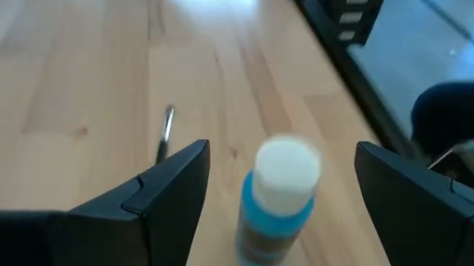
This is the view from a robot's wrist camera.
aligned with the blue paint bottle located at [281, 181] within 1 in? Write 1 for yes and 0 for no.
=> 1
